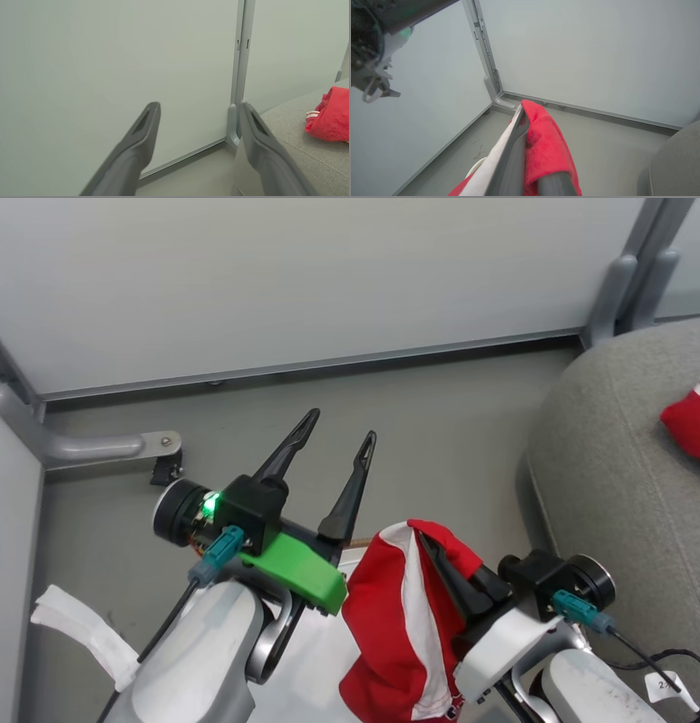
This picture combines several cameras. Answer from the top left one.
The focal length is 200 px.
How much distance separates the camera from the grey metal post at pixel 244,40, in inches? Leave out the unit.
28.9
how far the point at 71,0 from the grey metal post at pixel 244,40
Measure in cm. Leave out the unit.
56.7
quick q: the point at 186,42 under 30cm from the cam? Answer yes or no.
no
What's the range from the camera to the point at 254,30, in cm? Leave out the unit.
73.0
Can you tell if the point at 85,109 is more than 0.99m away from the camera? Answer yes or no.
no
